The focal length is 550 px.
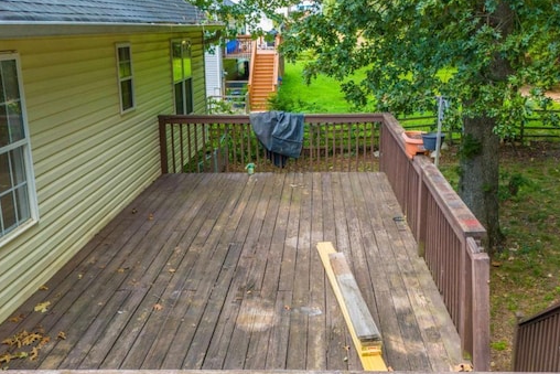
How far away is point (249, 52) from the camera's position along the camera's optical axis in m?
23.7

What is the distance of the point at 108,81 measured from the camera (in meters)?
6.58

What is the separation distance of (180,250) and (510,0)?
4572 mm

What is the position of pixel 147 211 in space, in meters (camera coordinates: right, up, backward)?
(-1.63, -0.30, -6.71)

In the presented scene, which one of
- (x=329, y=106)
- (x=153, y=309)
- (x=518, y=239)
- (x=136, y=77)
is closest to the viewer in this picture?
(x=153, y=309)

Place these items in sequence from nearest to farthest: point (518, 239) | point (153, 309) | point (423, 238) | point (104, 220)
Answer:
point (153, 309) → point (423, 238) → point (104, 220) → point (518, 239)

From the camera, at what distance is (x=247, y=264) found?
16.6 feet

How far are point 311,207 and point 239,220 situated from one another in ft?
3.07

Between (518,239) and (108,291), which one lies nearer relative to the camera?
(108,291)

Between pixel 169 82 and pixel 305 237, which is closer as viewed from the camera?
pixel 305 237

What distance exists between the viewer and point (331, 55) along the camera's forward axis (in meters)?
7.79

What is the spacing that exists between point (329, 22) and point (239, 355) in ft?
18.1

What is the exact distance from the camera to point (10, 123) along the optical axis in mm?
4358

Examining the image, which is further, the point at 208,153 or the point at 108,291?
the point at 208,153

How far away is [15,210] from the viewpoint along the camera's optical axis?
4473mm

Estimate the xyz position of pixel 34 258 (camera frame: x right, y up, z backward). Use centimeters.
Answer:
(-209, -61, -466)

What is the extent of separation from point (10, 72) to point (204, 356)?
2.72 m

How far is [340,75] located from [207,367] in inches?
208

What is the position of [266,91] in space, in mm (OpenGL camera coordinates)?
(-524, 3654, -20734)

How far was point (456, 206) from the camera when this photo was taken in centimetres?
369

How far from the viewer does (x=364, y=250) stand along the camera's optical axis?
17.2 ft

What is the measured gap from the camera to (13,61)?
437 centimetres

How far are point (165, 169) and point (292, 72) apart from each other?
73.4ft
